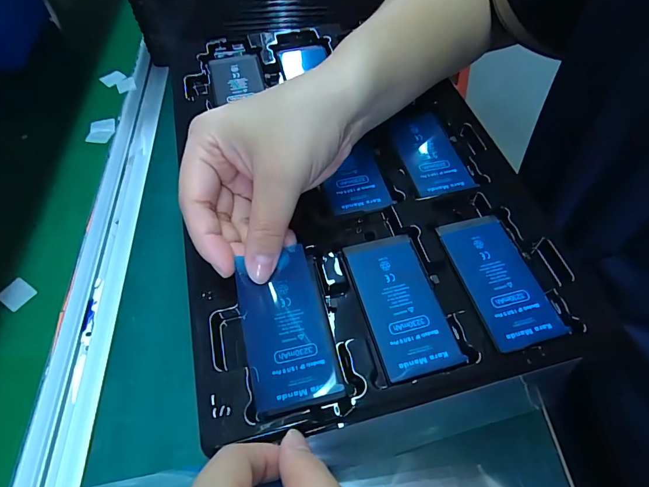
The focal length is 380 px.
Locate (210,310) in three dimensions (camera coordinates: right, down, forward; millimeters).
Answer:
(-63, 37, 213)

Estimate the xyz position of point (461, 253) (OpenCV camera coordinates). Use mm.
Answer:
(86, 6, 242)

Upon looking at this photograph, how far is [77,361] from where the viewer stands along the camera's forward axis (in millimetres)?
278

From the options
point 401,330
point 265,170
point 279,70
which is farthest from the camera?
point 279,70

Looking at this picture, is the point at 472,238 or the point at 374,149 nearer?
the point at 472,238

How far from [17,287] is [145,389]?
14.3cm

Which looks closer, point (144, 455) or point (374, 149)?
point (144, 455)

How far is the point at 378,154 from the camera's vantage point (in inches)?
11.18

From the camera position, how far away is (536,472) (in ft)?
0.782

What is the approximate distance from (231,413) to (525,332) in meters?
0.162

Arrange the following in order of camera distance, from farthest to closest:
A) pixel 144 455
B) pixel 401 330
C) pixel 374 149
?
pixel 374 149 > pixel 144 455 > pixel 401 330

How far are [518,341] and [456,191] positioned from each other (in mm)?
107

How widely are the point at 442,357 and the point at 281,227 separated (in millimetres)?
110

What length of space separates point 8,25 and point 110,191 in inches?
12.65

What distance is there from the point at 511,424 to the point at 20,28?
68.7 cm

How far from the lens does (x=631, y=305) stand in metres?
0.211

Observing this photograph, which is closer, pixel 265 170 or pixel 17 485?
pixel 265 170

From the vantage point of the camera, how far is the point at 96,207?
346 millimetres

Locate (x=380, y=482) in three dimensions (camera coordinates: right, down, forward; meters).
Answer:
(0.035, 0.147, 0.238)

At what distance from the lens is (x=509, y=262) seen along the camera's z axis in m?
0.237

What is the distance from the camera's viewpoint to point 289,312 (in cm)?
21.9

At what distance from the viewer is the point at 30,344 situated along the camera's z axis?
0.924 ft

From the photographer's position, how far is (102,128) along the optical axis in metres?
0.399
